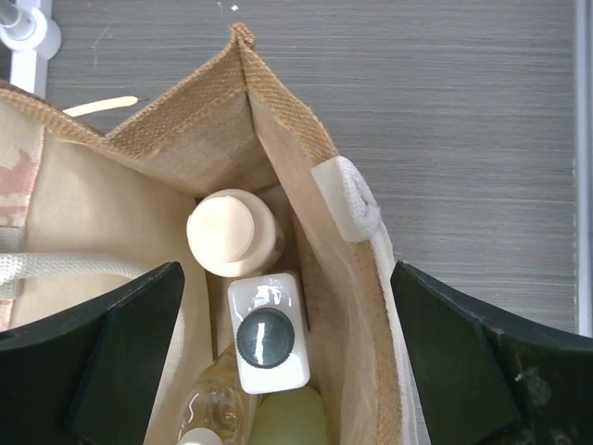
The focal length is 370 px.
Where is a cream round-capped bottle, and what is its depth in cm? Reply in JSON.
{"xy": [225, 232], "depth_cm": 24.8}
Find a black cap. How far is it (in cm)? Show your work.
Pixel: (267, 338)
Endpoints: (265, 307), (265, 368)
Apparent size = 368 − 307 = 61 px
Physical size ≈ 3.6 cm
Distance = focal length × physical size / apparent size = 370 × 3.6 / 61 = 21.8 cm
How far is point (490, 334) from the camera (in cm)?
7.8
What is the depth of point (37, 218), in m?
0.185
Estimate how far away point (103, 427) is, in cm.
8.9
